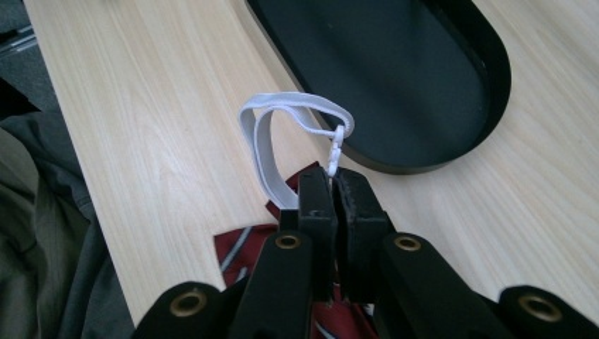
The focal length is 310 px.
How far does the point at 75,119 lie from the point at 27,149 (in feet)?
0.48

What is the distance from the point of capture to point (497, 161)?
0.25 m

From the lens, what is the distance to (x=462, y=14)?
10.32 inches

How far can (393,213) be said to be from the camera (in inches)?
9.77

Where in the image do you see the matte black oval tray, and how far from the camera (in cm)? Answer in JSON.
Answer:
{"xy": [495, 85], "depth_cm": 25.5}

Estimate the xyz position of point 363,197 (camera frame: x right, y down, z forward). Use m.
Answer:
(0.018, 0.008, 0.084)

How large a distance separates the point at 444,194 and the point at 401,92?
0.09 m

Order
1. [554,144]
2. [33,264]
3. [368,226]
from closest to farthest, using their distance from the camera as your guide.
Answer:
[368,226] → [554,144] → [33,264]

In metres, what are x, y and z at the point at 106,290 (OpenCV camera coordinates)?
(-0.211, 0.133, 0.335)

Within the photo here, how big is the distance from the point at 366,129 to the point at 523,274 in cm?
16.4

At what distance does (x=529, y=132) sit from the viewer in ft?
0.83

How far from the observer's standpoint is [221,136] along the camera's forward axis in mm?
273

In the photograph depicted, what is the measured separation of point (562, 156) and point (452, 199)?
0.320 ft

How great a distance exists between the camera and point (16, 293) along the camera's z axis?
0.987 feet

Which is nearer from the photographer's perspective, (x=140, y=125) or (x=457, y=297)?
(x=457, y=297)

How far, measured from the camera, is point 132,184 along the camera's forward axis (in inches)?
10.62

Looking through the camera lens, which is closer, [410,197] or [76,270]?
[410,197]

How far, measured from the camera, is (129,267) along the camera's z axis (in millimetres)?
254
